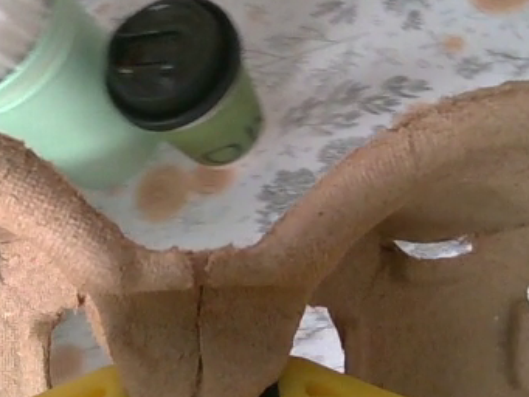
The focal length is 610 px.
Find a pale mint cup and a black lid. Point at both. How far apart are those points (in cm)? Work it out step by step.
Pale mint cup: pixel (51, 104), depth: about 37.4 cm
Black lid: pixel (176, 50), depth: about 35.4 cm
Offset across the image: about 8.3 cm
Depth offset = 37.4 - 35.4 = 2.0 cm
Total distance = sqrt(offset across the image^2 + depth offset^2) = sqrt(8.3^2 + 2.0^2) = 8.5 cm
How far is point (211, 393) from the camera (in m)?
0.070
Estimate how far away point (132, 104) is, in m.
0.354
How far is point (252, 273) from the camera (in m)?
0.069
